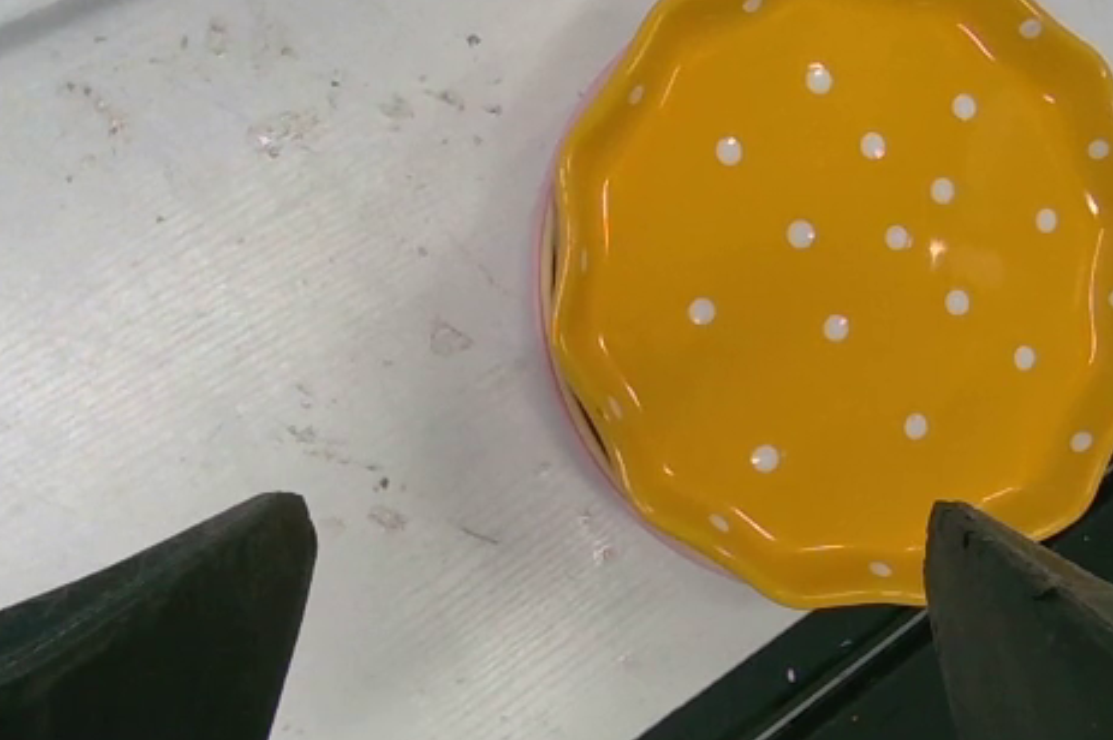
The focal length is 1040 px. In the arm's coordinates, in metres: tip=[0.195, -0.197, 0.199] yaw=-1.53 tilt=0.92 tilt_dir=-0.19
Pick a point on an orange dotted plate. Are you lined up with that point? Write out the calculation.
Orange dotted plate: at (859, 260)
Where the gripper would land if lowered straight down: (471, 453)
Gap right in the picture ≈ 0.110 m
Gap up in the picture ≈ 0.060 m
Picture right, in the arm's axes = (cos(yaw), sin(yaw)) = (cos(-1.53), sin(-1.53)) = (0.041, -0.999)
Picture up, in the arm's axes = (-sin(yaw), cos(yaw)) = (0.999, 0.041)
Move = gap right × picture right + gap up × picture up = 0.110 × (0.041, -0.999) + 0.060 × (0.999, 0.041) = (0.064, -0.107) m
Target = tip + move = (0.195, -0.197) + (0.064, -0.107) = (0.259, -0.304) m
Distance to move = √(0.064² + (-0.107)²) = 0.125 m
Lined up (within 0.02 m)? 0.125 ≥ 0.02, so no
